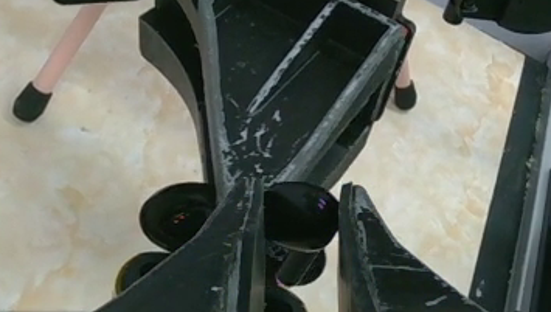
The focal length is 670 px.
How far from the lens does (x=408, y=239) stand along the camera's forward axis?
1.696 ft

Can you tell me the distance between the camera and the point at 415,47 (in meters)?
0.666

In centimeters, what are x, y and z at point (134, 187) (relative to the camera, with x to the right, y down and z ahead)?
(-9.7, 2.1, 46.8)

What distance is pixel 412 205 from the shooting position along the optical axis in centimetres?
53.9

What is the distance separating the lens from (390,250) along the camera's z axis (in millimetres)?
104

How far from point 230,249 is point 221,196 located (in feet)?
0.250

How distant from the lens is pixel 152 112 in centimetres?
51.1

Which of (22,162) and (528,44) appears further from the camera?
(528,44)

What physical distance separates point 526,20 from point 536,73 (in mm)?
457

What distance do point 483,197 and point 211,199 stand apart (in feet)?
1.408

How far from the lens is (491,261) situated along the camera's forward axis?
537 mm

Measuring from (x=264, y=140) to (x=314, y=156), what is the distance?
0.048 ft

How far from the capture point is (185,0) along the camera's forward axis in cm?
22.4

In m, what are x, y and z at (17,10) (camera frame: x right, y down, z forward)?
(-0.204, -0.116, 0.531)

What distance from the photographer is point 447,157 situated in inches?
23.05

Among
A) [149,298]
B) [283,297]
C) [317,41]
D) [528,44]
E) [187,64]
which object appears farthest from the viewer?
[528,44]

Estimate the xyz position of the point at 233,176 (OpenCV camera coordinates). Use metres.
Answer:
(-0.011, 0.005, 0.182)

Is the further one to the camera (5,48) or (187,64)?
(5,48)

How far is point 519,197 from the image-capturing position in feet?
1.933

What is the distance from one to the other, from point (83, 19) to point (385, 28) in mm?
289

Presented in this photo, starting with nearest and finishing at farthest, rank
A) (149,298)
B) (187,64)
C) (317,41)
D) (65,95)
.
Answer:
(149,298), (317,41), (187,64), (65,95)

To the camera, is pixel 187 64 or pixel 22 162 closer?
pixel 187 64
